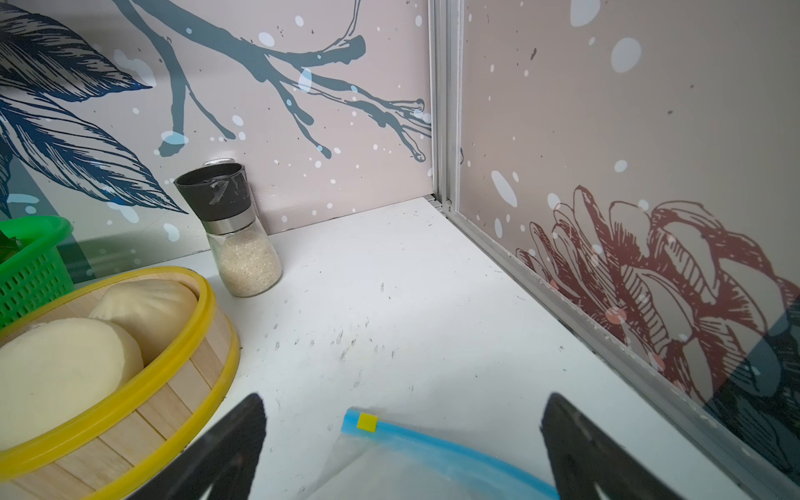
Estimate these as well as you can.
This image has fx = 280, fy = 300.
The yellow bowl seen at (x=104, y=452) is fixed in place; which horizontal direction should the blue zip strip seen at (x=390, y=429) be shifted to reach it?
Left
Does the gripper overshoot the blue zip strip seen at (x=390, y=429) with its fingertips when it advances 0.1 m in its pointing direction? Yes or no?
Yes
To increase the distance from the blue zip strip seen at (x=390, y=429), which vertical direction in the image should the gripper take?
Up
